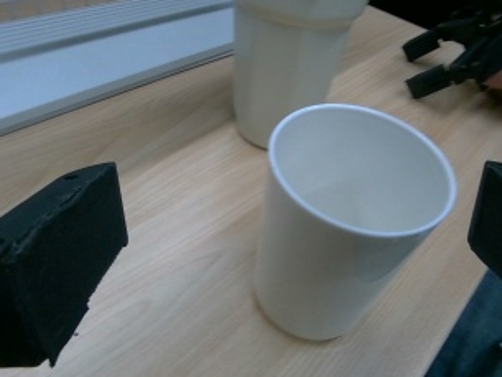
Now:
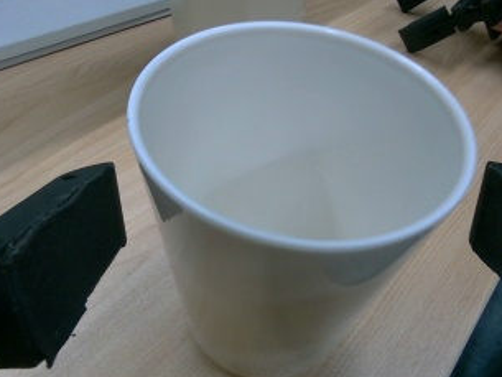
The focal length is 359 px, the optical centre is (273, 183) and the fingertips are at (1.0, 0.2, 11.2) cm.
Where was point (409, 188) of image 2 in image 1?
[416, 208]
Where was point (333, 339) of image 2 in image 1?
[358, 314]
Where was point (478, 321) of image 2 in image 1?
[463, 311]
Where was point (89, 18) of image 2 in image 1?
[158, 63]
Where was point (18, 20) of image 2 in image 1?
[103, 64]
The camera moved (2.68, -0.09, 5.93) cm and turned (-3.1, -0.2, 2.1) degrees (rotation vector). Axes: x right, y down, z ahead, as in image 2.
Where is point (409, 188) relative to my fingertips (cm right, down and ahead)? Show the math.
Same point in image 1: (416, 208)
Lens distortion: small
With the camera's turn undone = (416, 208) rotated by (3.1, 0.2, -2.1) degrees = (418, 183)
Disparity in x = 418 - 409 = 9 px, too small to triangulate
Depth by eye ~ 9.4 cm
Right of the camera = (x - centre x) * depth / focal length = (409 - 273) * 9.4 / 359 = 3.6 cm
Down from the camera = (y - centre y) * depth / focal length = (188 - 183) * 9.4 / 359 = 0.1 cm
From the fingertips = (right, down, depth) - fingertips = (3.6, 0.1, 9.4) - (1.0, 0.2, 11.2) = (2.6, -0.1, -1.8) cm
Between the fingers? maybe
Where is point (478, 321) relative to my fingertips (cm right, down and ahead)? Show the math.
Same point in image 1: (463, 311)
Lens distortion: small
With the camera's turn undone = (463, 311) rotated by (3.1, 0.2, -2.1) degrees = (466, 283)
Disparity in y = 283 - 321 = -38 px
Pixels from centre = 283 - 183 = 100 px
Depth = (focal length * move down - pixels from centre * move ahead) / disparity = (359 * (-0.09) - 100 * 5.93) / (-38) = (-32.31 - 593) / (-38) = -625.31 / (-38) = 16.5 cm
Right of the camera ~ 9.6 cm
Down from the camera ~ 6.4 cm
From the fingertips = (right, down, depth) - fingertips = (9.6, 6.4, 16.5) - (1.0, 0.2, 11.2) = (8.6, 6.2, 5.3) cm
Between the fingers? no
